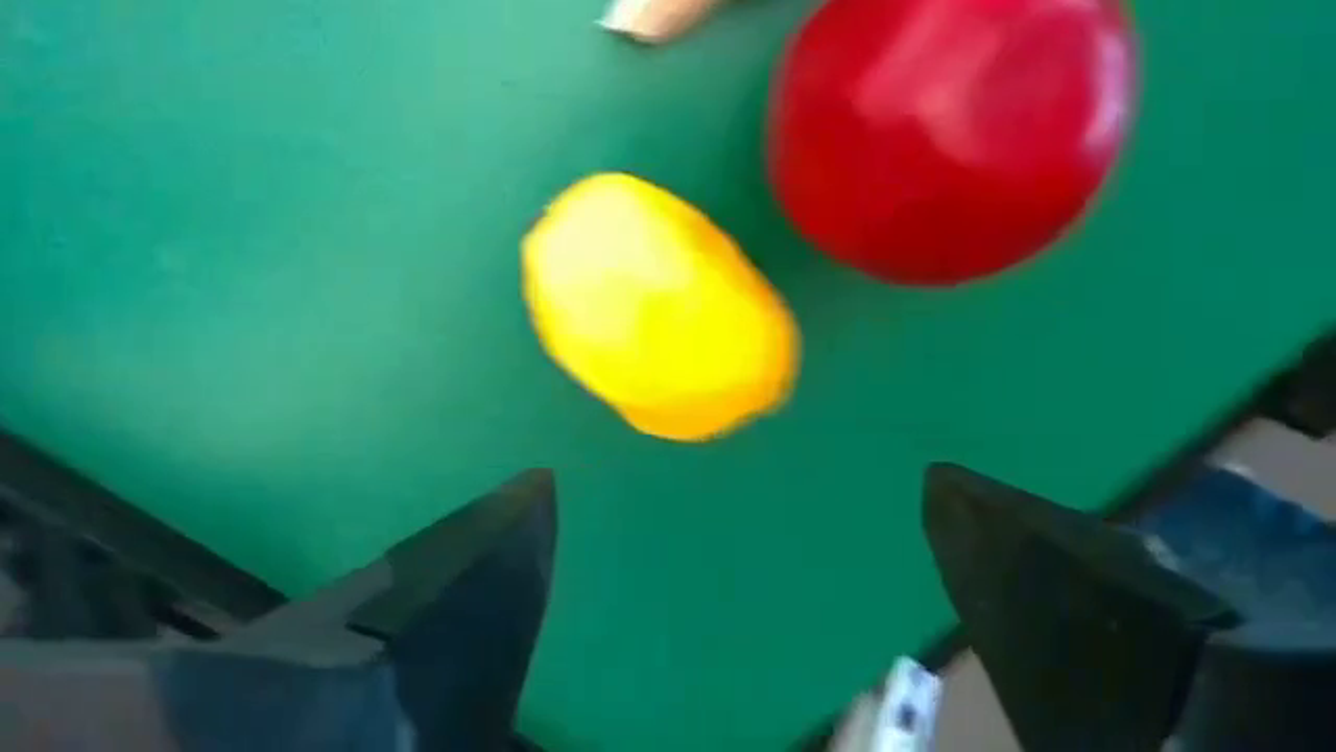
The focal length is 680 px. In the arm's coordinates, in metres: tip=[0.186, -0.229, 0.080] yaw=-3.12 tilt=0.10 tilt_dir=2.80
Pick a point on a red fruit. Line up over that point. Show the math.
Red fruit: pixel (950, 126)
Spot straight below the gripper: (698, 389)
Error right in the image: about 0.042 m
Error up in the image: about 0.056 m
Image right, in the arm's axes = (cos(yaw), sin(yaw)) = (cos(-3.12), sin(-3.12)) = (-1.000, -0.022)
Image up, in the arm's axes = (-sin(yaw), cos(yaw)) = (0.022, -1.000)
Move = error right * image right + error up * image up = 0.042 * (-1.000, -0.022) + 0.056 * (0.022, -1.000) = (-0.041, -0.057) m
Target = tip + move = (0.186, -0.229) + (-0.041, -0.057) = (0.145, -0.286) m
Distance to move = sqrt((-0.041)^2 + (-0.057)^2) = 0.070 m
Already lined up (within 0.02 m)? 0.070 >= 0.02, so no
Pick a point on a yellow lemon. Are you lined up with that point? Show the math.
Yellow lemon: pixel (658, 303)
Spot straight below the gripper: (698, 389)
Error right in the image: about -0.009 m
Error up in the image: about 0.020 m
Image right, in the arm's axes = (cos(yaw), sin(yaw)) = (cos(-3.12), sin(-3.12)) = (-1.000, -0.022)
Image up, in the arm's axes = (-sin(yaw), cos(yaw)) = (0.022, -1.000)
Move = error right * image right + error up * image up = -0.009 * (-1.000, -0.022) + 0.020 * (0.022, -1.000) = (0.009, -0.020) m
Target = tip + move = (0.186, -0.229) + (0.009, -0.020) = (0.195, -0.249) m
Distance to move = sqrt(0.009^2 + (-0.020)^2) = 0.022 m
Lined up (within 0.02 m)? 0.022 >= 0.02, so no
